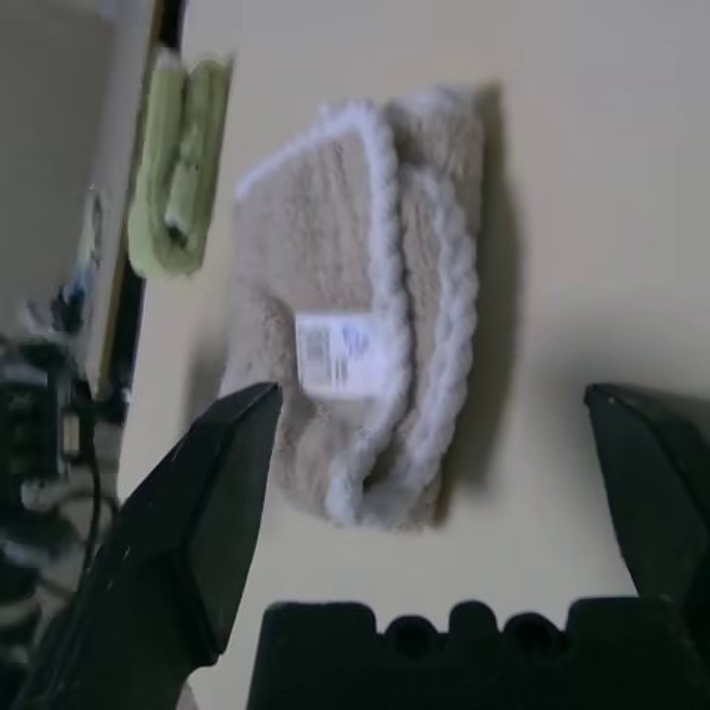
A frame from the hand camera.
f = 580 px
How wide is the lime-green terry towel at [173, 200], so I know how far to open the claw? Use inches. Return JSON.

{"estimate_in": 2.3}

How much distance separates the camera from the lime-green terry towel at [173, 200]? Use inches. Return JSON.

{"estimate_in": 17.9}

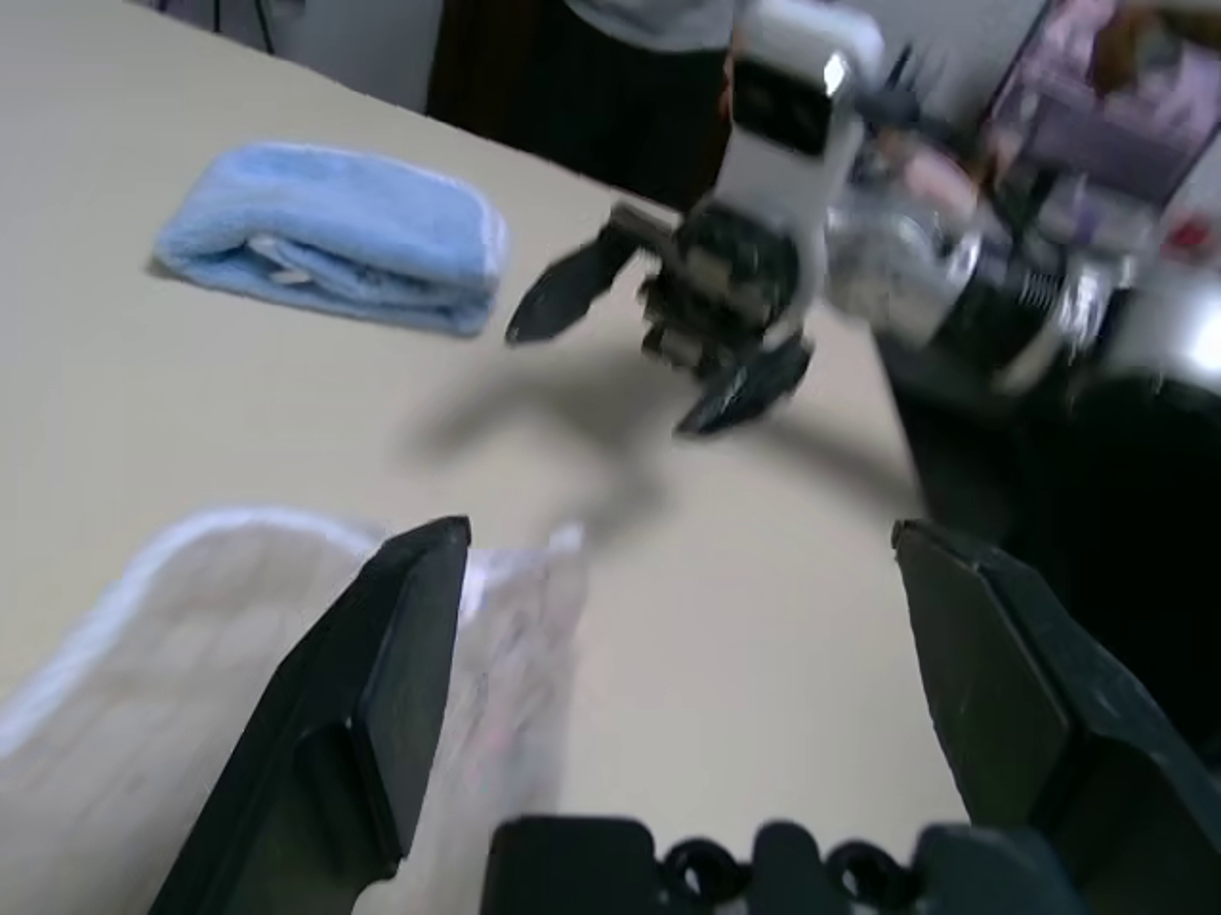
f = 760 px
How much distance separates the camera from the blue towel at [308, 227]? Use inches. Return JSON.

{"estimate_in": 15.2}

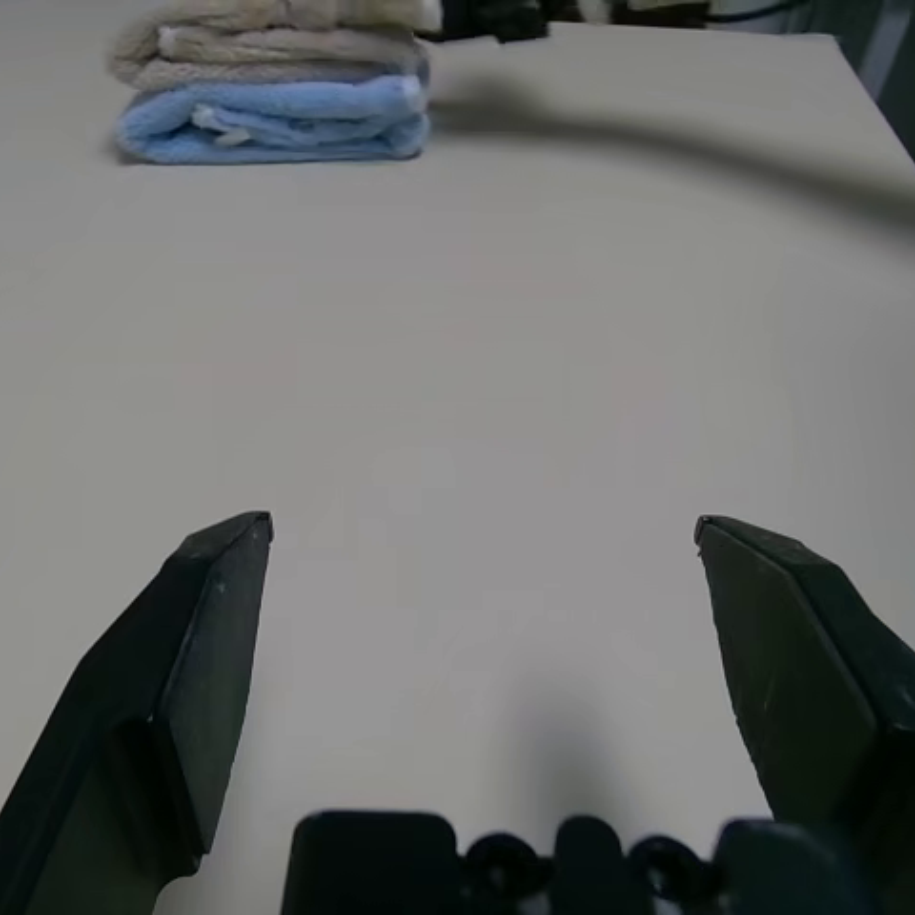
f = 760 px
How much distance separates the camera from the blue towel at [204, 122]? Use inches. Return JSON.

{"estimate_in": 16.6}

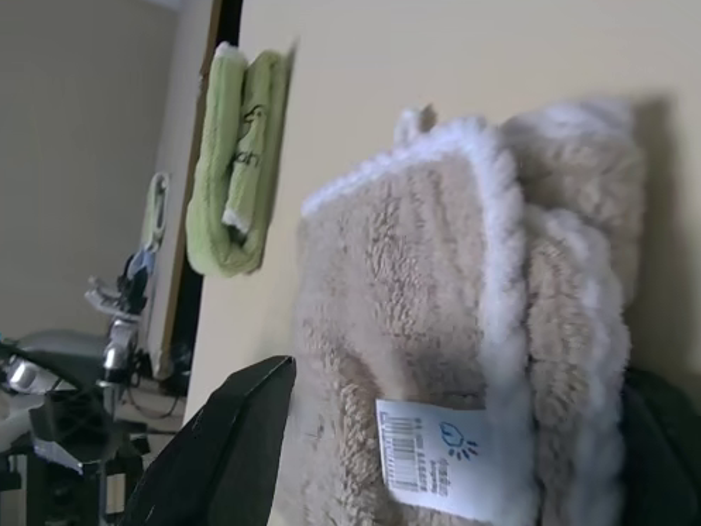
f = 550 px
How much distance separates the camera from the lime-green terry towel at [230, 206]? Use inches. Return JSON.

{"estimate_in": 16.2}

